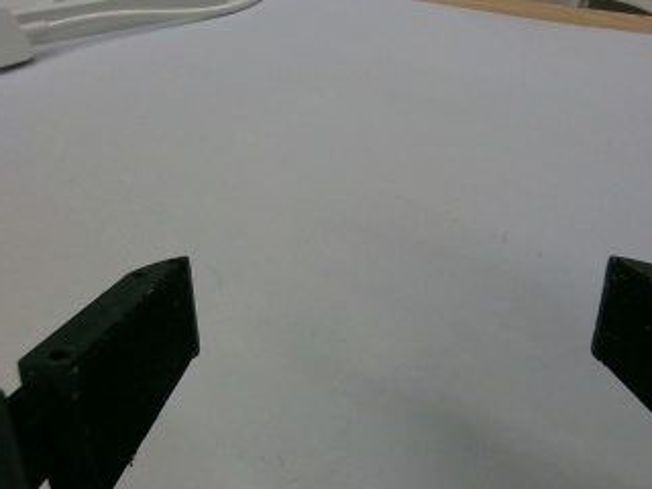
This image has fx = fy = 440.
With the spot at (477,375) set to zero depth, the spot at (33,129) sits at 14.1 cm.
The distance from the spot at (308,23) to the spot at (241,255) is 24.9 cm.
The camera depth at the spot at (308,23) is 35.6 cm.
